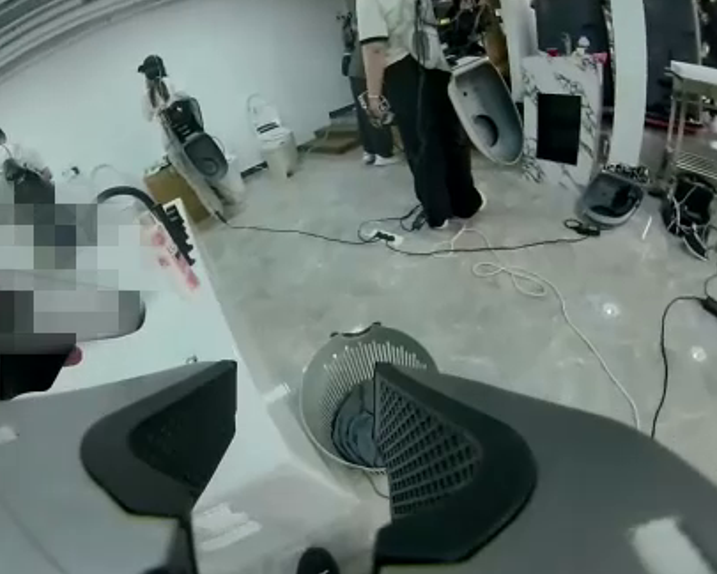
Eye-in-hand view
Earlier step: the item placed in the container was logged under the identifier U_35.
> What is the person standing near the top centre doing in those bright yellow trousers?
The trousers are black; the person is standing.
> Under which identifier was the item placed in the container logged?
U_35
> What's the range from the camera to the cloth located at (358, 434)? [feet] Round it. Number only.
2
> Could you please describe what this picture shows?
The picture shows a room seen past two dark gripper jaws, with a slatted basket holding dark fabric, a white table at the left, cables across a grey floor, and people and various equipment in the background.
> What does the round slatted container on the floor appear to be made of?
It appears to be made of plastic.
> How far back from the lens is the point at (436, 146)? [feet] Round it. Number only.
4
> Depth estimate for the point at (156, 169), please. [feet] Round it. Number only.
6
